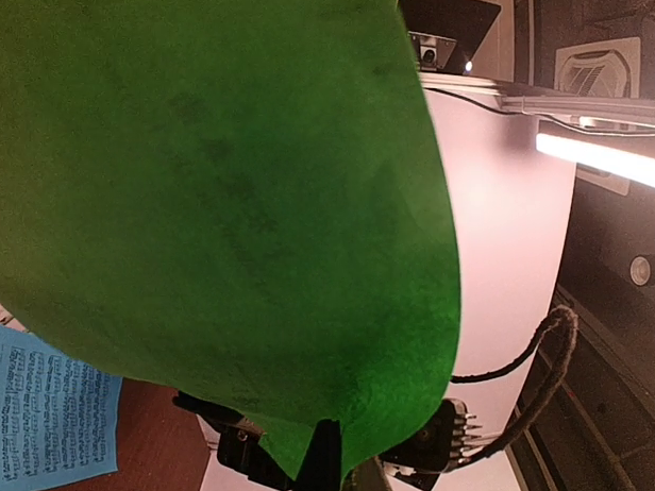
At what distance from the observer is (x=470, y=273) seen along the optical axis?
0.771m

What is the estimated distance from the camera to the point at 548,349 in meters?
2.743

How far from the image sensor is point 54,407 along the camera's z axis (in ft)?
1.179

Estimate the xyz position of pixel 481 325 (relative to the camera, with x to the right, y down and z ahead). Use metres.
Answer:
(0.379, 0.200, 0.824)

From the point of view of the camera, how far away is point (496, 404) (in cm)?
93.7

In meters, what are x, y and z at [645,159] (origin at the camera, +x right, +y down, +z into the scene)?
(0.373, -0.100, 0.299)

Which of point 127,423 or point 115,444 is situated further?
point 127,423

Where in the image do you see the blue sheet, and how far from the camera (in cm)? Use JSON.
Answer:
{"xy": [49, 419], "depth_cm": 34.4}

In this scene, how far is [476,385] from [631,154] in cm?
77.0

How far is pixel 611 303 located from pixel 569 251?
66.5 centimetres

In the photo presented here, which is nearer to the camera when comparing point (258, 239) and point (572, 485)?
point (258, 239)

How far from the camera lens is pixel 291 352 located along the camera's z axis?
98 mm

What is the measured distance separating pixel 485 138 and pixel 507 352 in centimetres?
56.6

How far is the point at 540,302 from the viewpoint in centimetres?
80.0

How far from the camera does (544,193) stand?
69.7cm

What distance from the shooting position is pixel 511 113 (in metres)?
0.614

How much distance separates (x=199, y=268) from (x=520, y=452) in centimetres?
347.9

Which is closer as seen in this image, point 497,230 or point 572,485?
point 497,230
